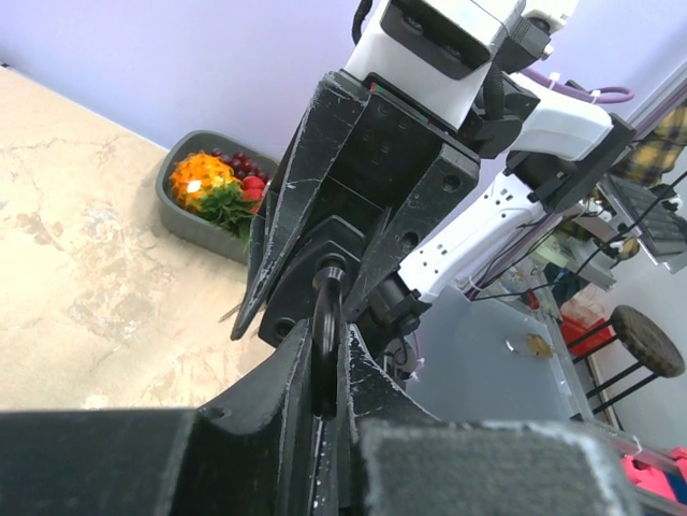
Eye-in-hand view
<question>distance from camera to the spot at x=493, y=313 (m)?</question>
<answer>Close to 0.943 m.</answer>
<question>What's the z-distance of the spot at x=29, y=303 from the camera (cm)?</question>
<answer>Estimated at 45.6 cm.</answer>
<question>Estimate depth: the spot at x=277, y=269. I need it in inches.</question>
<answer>Roughly 7.4 in.</answer>
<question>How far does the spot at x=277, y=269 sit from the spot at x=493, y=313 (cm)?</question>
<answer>Estimated: 84.2 cm.</answer>
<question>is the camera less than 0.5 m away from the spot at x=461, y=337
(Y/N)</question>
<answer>N</answer>
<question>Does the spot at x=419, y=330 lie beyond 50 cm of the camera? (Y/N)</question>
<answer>Y</answer>
